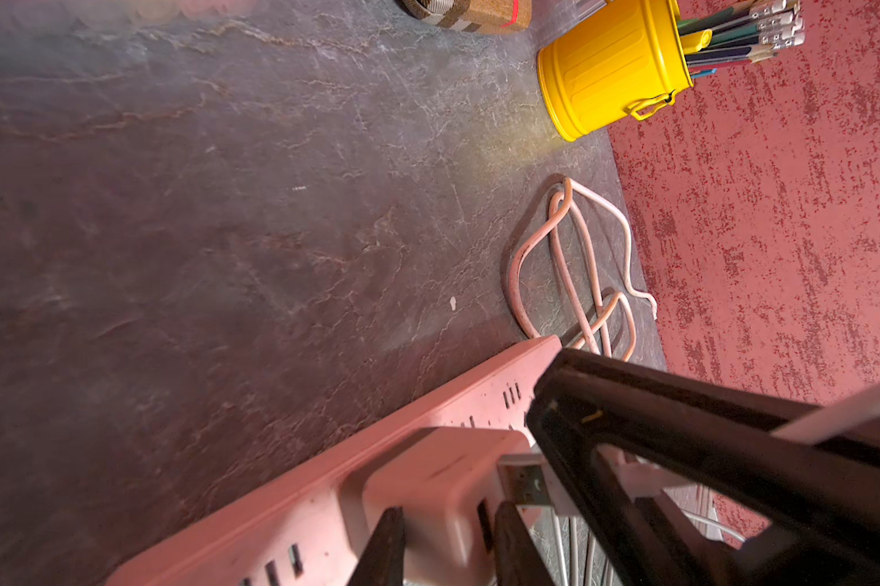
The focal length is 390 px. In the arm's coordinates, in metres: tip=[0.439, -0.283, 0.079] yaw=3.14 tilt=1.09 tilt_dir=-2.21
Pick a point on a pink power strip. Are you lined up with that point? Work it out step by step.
Pink power strip: at (261, 529)
Where the gripper would land, going straight down: (449, 523)
Gap right in the image ≈ -0.028 m
Gap up in the image ≈ -0.002 m
Image right, in the arm's axes = (cos(yaw), sin(yaw)) = (cos(3.14), sin(3.14)) = (-1.000, 0.002)
Image up, in the arm's axes = (-sin(yaw), cos(yaw)) = (-0.002, -1.000)
Move = gap right × image right + gap up × image up = -0.028 × (-1.000, 0.002) + (-0.002) × (-0.002, -1.000) = (0.028, 0.002) m
Target = tip + move = (0.439, -0.283) + (0.028, 0.002) = (0.467, -0.281) m
Length of the move = √(0.028² + 0.002²) = 0.028 m
Lined up (within 0.02 m)? 0.028 ≥ 0.02, so no
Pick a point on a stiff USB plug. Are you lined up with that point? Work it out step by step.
Stiff USB plug: at (522, 483)
Where the gripper would land, going straight down: (449, 523)
Gap right in the image ≈ 0.014 m
Gap up in the image ≈ 0.008 m
Image right, in the arm's axes = (cos(yaw), sin(yaw)) = (cos(3.14), sin(3.14)) = (-1.000, 0.002)
Image up, in the arm's axes = (-sin(yaw), cos(yaw)) = (-0.002, -1.000)
Move = gap right × image right + gap up × image up = 0.014 × (-1.000, 0.002) + 0.008 × (-0.002, -1.000) = (-0.014, -0.008) m
Target = tip + move = (0.439, -0.283) + (-0.014, -0.008) = (0.425, -0.291) m
Length of the move = √((-0.014)² + (-0.008)²) = 0.016 m
Lined up (within 0.02 m)? 0.016 < 0.02, so yes
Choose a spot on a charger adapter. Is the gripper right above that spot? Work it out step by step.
Charger adapter: at (426, 481)
Where the gripper would land, going straight down: (449, 523)
Gap right in the image ≈ -0.004 m
Gap up in the image ≈ 0.009 m
Image right, in the arm's axes = (cos(yaw), sin(yaw)) = (cos(3.14), sin(3.14)) = (-1.000, 0.002)
Image up, in the arm's axes = (-sin(yaw), cos(yaw)) = (-0.002, -1.000)
Move = gap right × image right + gap up × image up = -0.004 × (-1.000, 0.002) + 0.009 × (-0.002, -1.000) = (0.004, -0.009) m
Target = tip + move = (0.439, -0.283) + (0.004, -0.009) = (0.443, -0.292) m
Length of the move = √(0.004² + (-0.009)²) = 0.010 m
Lined up (within 0.02 m)? 0.010 < 0.02, so yes
